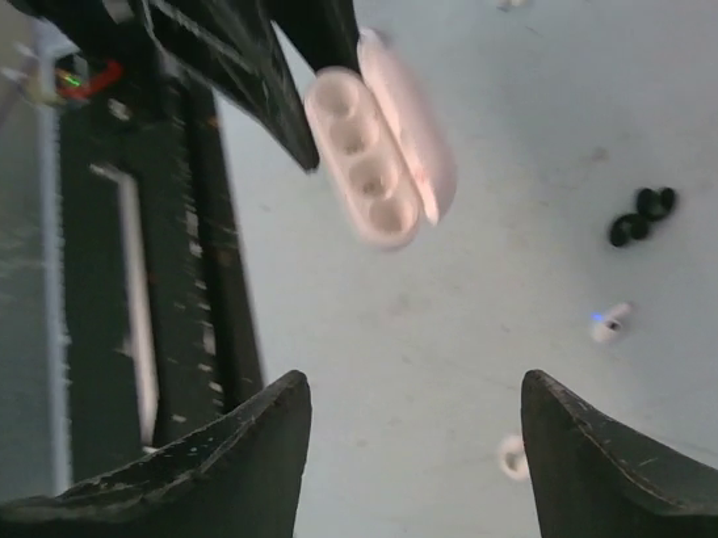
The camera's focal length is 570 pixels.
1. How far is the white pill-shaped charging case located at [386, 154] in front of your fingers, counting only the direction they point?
82 millimetres in the pointing direction.
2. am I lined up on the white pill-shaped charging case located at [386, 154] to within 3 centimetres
yep
